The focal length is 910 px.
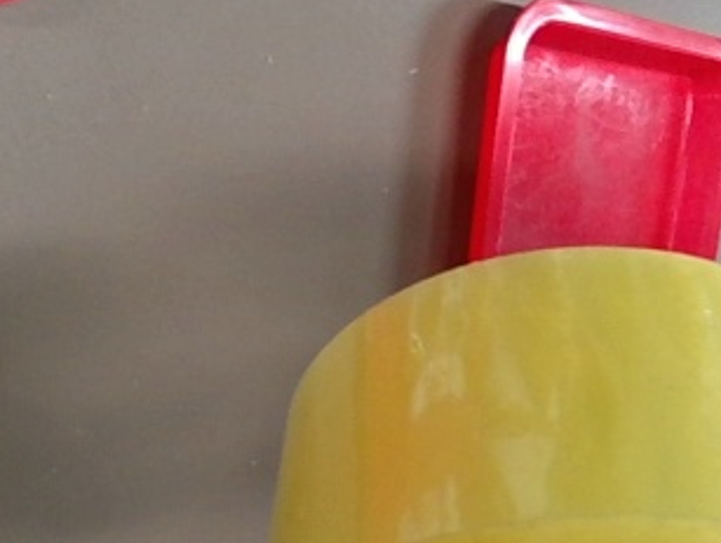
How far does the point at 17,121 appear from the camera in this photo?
1.106ft

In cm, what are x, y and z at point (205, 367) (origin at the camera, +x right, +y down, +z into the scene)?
(-7.1, 4.4, 41.5)

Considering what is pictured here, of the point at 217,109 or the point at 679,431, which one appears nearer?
the point at 679,431

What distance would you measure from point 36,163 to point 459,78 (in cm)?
23.8

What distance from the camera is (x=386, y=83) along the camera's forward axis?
0.459 m

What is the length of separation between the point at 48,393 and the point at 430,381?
27.6cm

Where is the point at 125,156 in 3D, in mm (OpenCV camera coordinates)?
(-94, -46, 370)

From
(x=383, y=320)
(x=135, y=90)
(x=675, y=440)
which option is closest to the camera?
(x=675, y=440)

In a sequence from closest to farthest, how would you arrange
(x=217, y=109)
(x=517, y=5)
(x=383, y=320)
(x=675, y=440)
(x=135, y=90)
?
(x=675, y=440), (x=383, y=320), (x=135, y=90), (x=217, y=109), (x=517, y=5)

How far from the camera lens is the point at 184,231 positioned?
0.395 m

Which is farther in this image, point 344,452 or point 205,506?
point 205,506

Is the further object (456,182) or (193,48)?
(456,182)

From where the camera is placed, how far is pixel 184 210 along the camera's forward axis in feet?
1.290

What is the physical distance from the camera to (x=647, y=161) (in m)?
0.640

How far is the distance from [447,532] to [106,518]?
12.61 inches

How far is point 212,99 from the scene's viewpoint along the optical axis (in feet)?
1.287

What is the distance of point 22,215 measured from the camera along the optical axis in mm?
345

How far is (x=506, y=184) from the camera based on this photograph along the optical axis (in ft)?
1.700

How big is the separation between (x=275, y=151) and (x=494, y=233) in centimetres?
15.5

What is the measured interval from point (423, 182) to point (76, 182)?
19.7 centimetres

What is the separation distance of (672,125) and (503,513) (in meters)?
0.600

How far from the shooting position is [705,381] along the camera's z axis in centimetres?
11.8

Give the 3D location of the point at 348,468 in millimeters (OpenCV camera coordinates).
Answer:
(-2, 28, 126)
